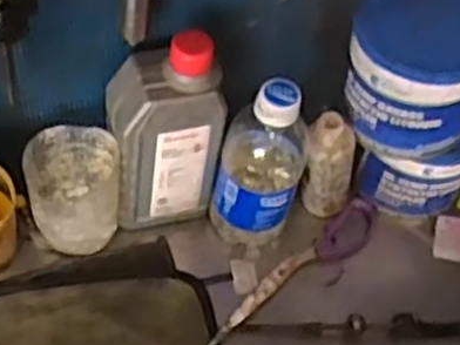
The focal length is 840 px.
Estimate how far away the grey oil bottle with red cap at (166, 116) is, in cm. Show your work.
Endpoints: (175, 34), (199, 216)
True size ≈ 14.2 cm
Apparent size = √((199 − 175)² + (216 − 34)²) = 184 px
Distance = focal length × true size / apparent size = 840 × 14.2 / 184 = 64.8 cm
